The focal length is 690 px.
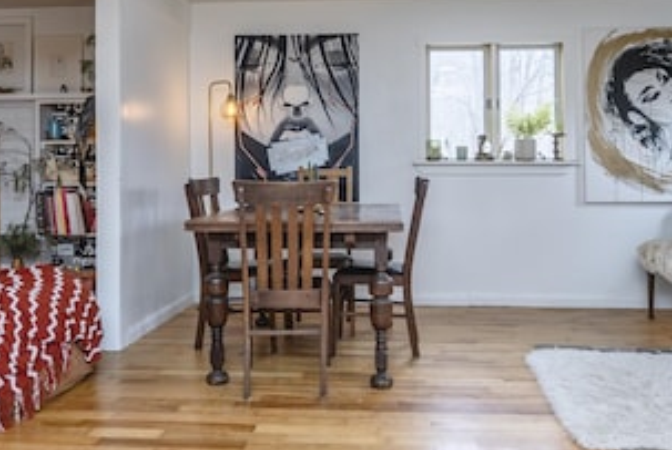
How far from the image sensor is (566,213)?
5.08m

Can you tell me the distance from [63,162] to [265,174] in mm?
1536

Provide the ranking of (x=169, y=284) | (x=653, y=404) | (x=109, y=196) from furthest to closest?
(x=169, y=284), (x=109, y=196), (x=653, y=404)

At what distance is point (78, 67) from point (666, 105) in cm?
441

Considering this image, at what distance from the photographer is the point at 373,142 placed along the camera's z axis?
5122 mm

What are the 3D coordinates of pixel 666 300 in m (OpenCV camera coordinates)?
(2.40, 0.55, 5.06)

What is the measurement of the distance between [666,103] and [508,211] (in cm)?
133

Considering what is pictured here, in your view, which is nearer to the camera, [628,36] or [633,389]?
[633,389]

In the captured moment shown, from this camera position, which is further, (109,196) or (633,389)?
(109,196)

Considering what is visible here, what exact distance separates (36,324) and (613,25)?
14.0ft

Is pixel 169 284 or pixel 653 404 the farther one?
pixel 169 284

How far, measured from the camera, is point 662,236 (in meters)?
5.02

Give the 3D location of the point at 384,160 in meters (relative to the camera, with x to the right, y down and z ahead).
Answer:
(0.36, -0.48, 5.13)

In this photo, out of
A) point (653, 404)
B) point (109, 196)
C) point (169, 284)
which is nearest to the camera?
point (653, 404)

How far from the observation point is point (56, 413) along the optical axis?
9.23ft

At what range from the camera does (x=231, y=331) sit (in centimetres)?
428

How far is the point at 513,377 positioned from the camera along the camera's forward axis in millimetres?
3275

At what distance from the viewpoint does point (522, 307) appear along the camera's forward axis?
5.07 m

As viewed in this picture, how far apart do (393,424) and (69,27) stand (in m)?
4.29

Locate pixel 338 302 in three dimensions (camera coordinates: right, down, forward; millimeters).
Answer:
(10, 417, 3720)

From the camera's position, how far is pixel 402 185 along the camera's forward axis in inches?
203

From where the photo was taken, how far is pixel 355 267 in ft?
12.0

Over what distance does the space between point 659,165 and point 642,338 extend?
4.90 ft
